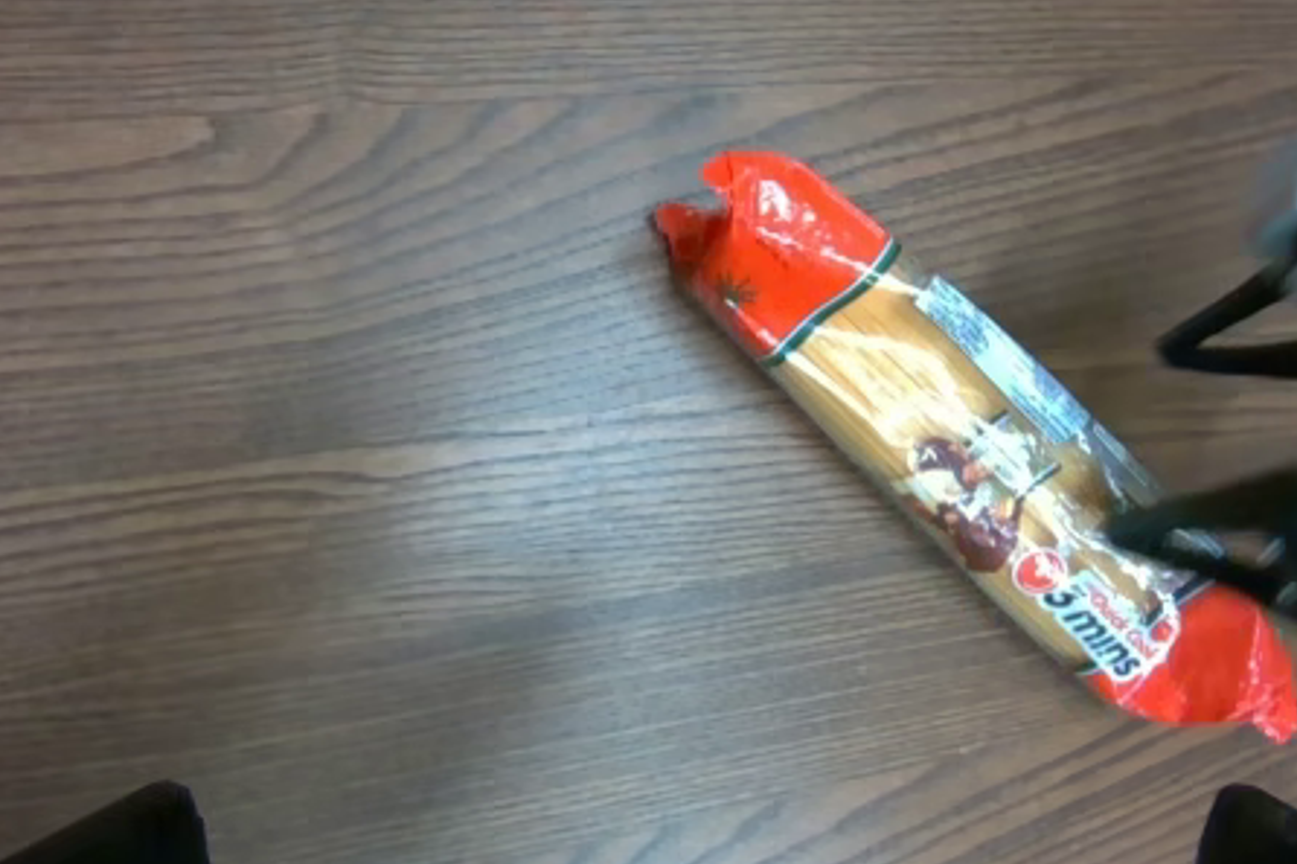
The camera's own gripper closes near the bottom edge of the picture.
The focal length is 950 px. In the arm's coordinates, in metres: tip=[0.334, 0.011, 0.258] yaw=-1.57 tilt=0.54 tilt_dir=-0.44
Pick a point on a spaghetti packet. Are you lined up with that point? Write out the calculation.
Spaghetti packet: at (897, 365)
Spot straight below the gripper: (506, 607)
Gap right in the picture ≈ 0.138 m
Gap up in the picture ≈ 0.091 m
Picture right, in the arm's axes = (cos(yaw), sin(yaw)) = (cos(-1.57), sin(-1.57)) = (0.001, -1.000)
Picture up, in the arm's axes = (-sin(yaw), cos(yaw)) = (1.000, 0.001)
Move = gap right × picture right + gap up × picture up = 0.138 × (0.001, -1.000) + 0.091 × (1.000, 0.001) = (0.091, -0.138) m
New position = tip + move = (0.334, 0.011) + (0.091, -0.138) = (0.425, -0.127) m
Distance to move = √(0.091² + (-0.138)²) = 0.165 m
Lined up (within 0.02 m)? 0.165 ≥ 0.02, so no
